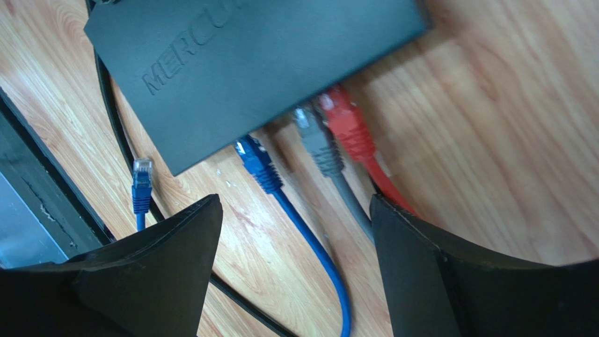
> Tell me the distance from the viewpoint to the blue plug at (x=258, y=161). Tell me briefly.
The range from the camera to the blue plug at (x=258, y=161) is 0.158 metres.
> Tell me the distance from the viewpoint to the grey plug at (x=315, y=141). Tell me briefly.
The range from the camera to the grey plug at (x=315, y=141) is 0.137 metres.
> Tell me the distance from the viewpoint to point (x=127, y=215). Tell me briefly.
The range from the camera to point (x=127, y=215) is 0.295 metres.
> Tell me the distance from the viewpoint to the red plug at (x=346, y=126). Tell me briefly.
The range from the camera to the red plug at (x=346, y=126) is 0.123 metres.
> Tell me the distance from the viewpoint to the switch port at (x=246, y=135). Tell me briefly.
The range from the camera to the switch port at (x=246, y=135) is 0.155 metres.
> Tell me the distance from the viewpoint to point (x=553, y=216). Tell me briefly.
The range from the camera to point (x=553, y=216) is 0.118 metres.
